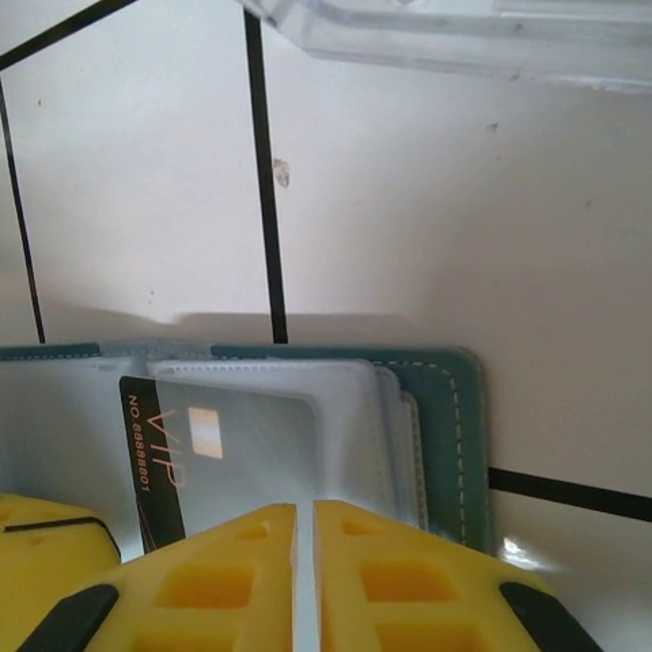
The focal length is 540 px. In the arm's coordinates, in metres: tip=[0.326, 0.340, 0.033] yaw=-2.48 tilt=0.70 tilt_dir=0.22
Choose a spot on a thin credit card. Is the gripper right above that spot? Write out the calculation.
Thin credit card: pixel (218, 454)
Where the gripper would land: (335, 508)
Offset right in the image ≈ -0.028 m
Offset up in the image ≈ 0.004 m
Image right, in the arm's axes = (cos(yaw), sin(yaw)) = (cos(-2.48), sin(-2.48)) = (-0.789, -0.614)
Image up, in the arm's axes = (-sin(yaw), cos(yaw)) = (0.614, -0.789)
Move = offset right · image right + offset up · image up = -0.028 · (-0.789, -0.614) + 0.004 · (0.614, -0.789) = (0.025, 0.014) m
Goal = tip + move = (0.326, 0.340) + (0.025, 0.014) = (0.351, 0.354) m
Distance to move = √(0.025² + 0.014²) = 0.029 m
Lined up (within 0.02 m)? 0.029 ≥ 0.02, so no
